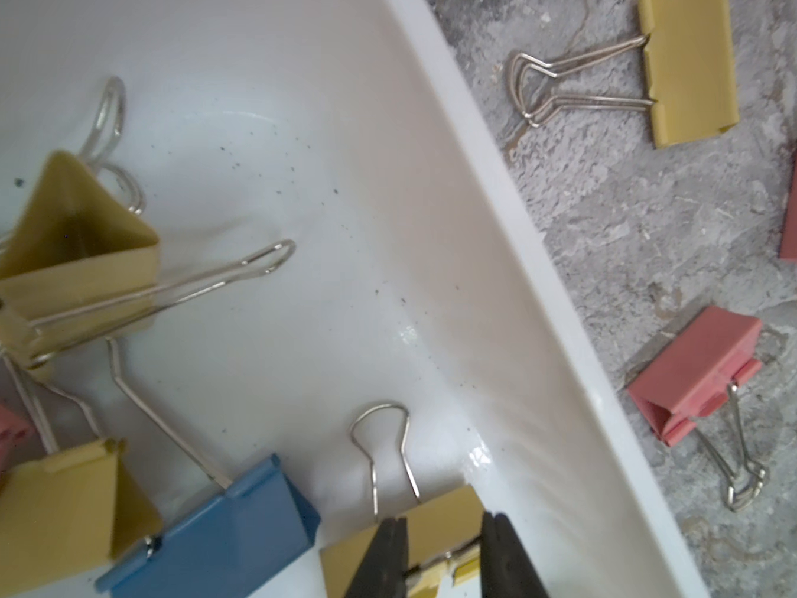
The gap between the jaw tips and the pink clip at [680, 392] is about 0.101 metres.
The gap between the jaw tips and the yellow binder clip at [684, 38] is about 0.162 metres.
